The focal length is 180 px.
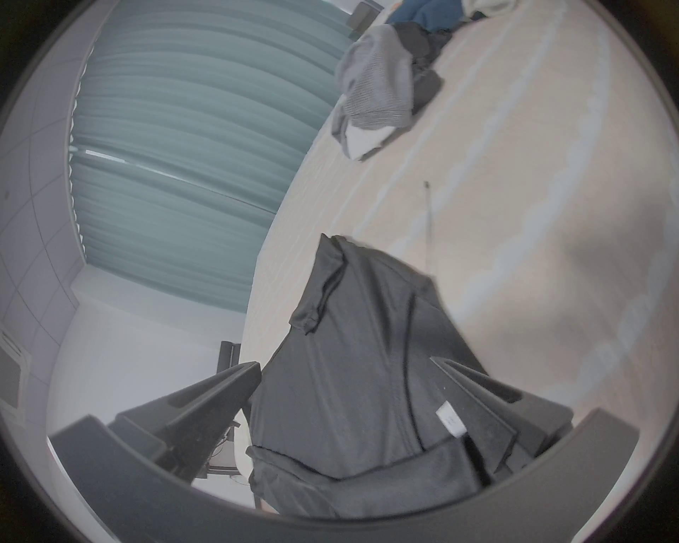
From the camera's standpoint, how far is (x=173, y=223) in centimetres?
134.8

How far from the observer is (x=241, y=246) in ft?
5.657

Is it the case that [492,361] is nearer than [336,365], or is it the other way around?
[492,361]

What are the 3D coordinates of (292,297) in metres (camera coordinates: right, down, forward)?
(-0.101, 0.058, 0.391)

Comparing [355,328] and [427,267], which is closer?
[427,267]

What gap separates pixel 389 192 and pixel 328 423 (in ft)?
0.885

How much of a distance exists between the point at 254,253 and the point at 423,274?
1.941 meters

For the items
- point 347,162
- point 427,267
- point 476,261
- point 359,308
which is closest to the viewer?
point 476,261

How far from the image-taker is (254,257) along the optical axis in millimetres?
1848

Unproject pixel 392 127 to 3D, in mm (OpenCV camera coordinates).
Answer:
(69, -186, 195)

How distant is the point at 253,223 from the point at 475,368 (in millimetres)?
1817

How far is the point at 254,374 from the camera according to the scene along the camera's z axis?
8.5 centimetres

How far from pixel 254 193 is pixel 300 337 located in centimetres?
150.2

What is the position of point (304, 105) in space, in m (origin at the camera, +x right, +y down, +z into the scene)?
(-0.247, -1.184, 1.019)

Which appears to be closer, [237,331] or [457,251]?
[457,251]

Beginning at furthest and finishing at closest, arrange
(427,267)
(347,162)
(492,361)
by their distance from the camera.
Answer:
(347,162) → (427,267) → (492,361)

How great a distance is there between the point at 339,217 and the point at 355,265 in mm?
139

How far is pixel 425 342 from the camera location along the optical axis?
0.114 meters

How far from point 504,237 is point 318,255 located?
21.9 centimetres

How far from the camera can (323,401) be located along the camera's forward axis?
0.600 feet

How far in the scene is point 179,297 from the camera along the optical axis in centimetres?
191.0

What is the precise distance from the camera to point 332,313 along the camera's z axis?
0.221 meters

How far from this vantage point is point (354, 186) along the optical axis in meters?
0.285
